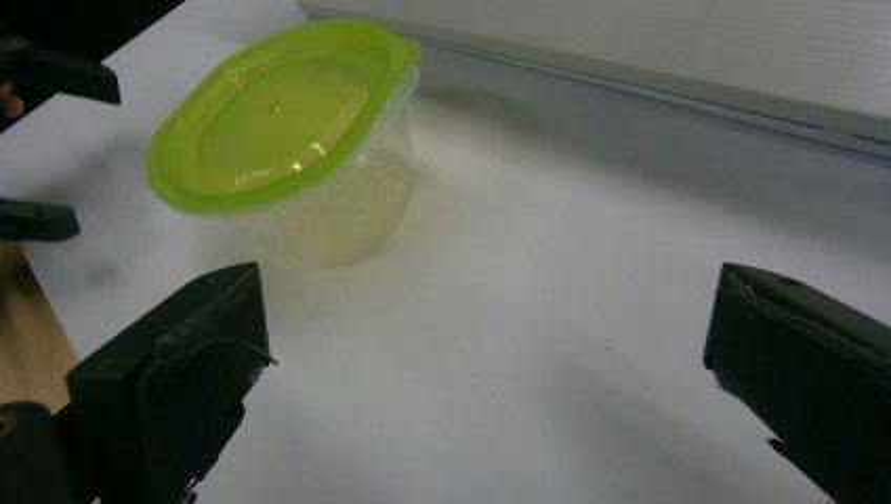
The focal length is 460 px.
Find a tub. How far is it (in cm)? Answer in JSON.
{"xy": [291, 148], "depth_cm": 16.1}
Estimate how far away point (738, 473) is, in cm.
12.0
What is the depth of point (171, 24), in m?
0.421
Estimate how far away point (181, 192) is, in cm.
16.0
